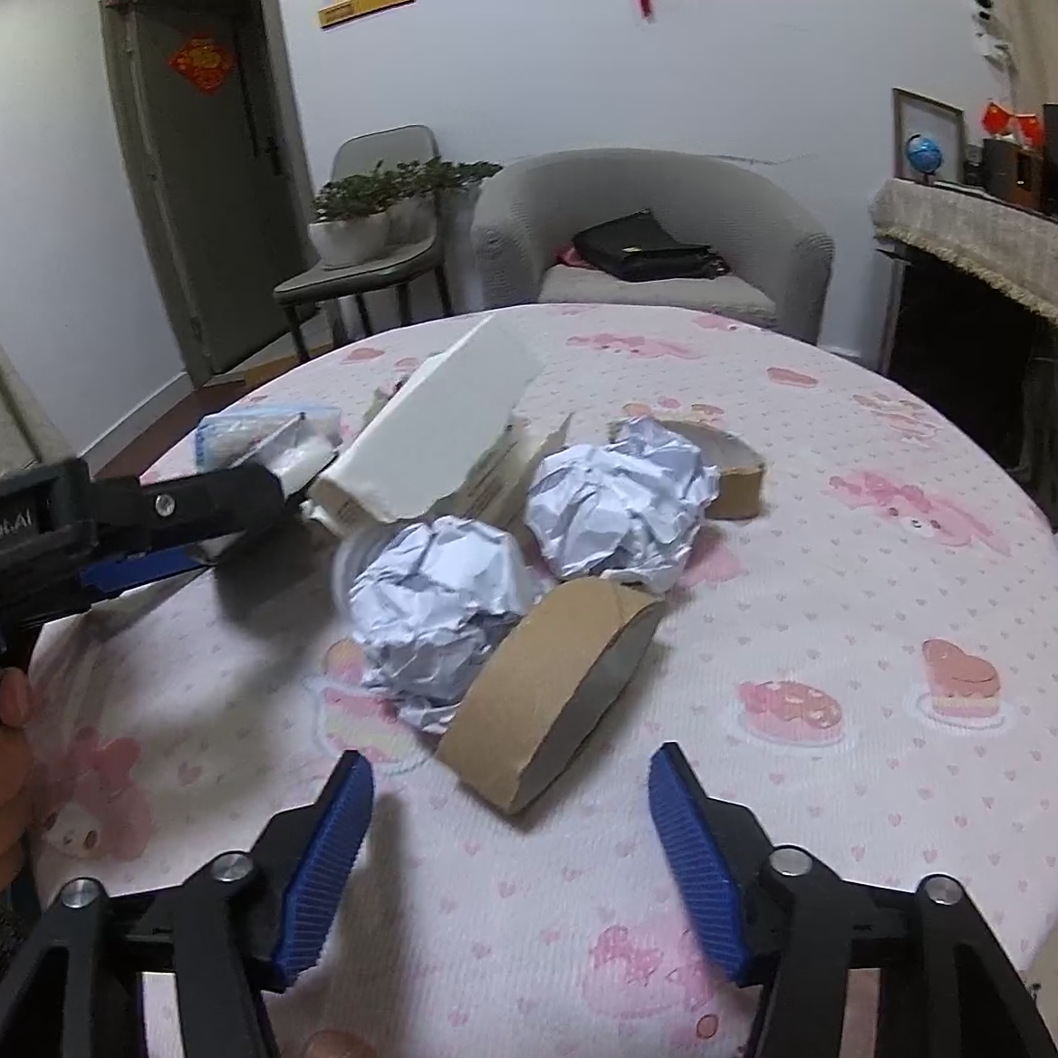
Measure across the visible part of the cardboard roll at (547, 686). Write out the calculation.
Real span: about 5.9 cm
Edges: (471, 791), (622, 584)
Span in the image = sqrt((622 - 471)^2 + (791 - 584)^2) = 256 px
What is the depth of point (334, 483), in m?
0.14
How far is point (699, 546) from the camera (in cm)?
17.8
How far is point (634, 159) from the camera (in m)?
1.06
